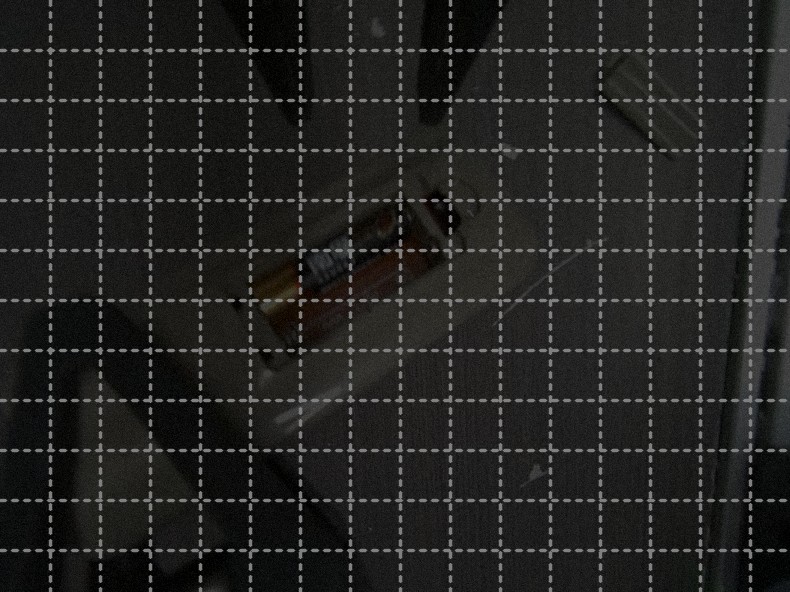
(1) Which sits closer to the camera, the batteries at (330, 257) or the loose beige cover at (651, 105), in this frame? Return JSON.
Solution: {"value": "batteries"}
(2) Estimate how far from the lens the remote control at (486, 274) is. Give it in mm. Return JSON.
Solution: {"value_mm": 105}
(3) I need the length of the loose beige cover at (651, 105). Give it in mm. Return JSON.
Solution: {"value_mm": 60}
